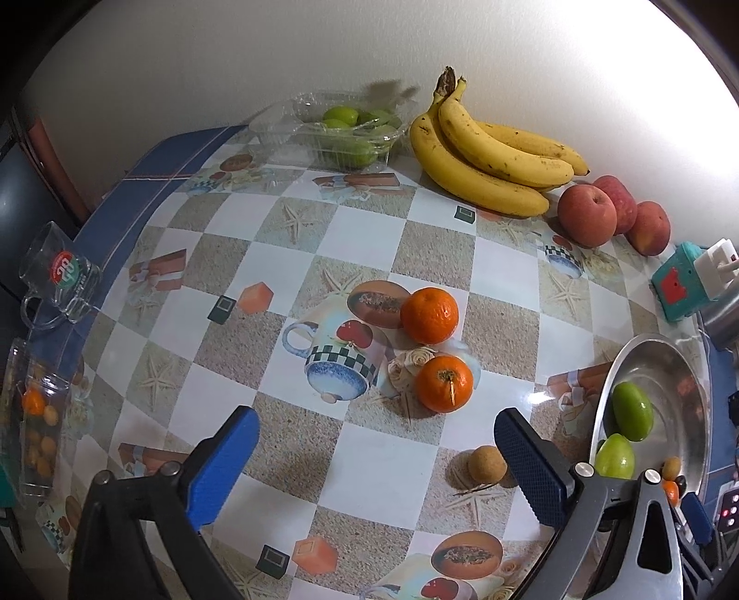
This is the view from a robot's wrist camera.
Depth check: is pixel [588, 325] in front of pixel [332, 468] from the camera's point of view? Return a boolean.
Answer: False
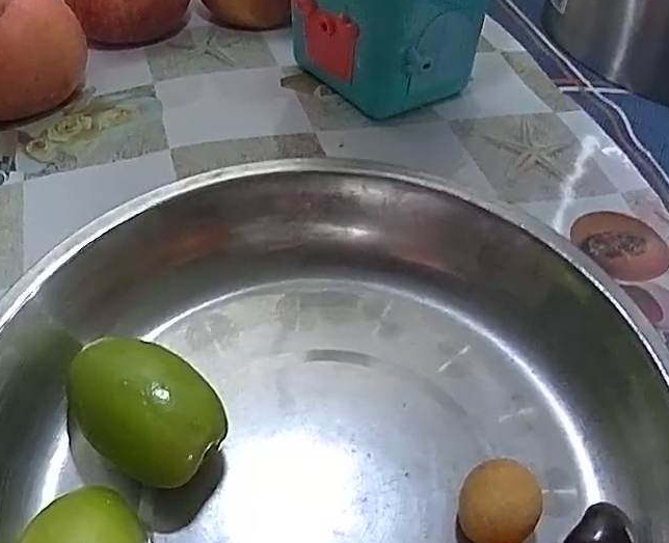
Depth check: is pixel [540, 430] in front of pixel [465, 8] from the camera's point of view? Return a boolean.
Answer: True
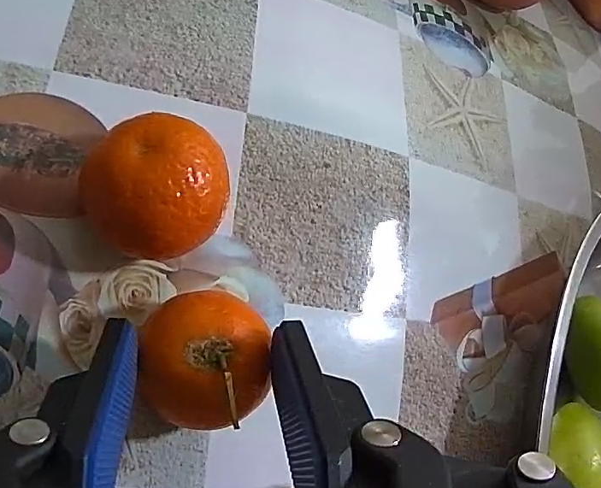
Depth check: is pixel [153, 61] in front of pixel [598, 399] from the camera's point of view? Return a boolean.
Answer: True
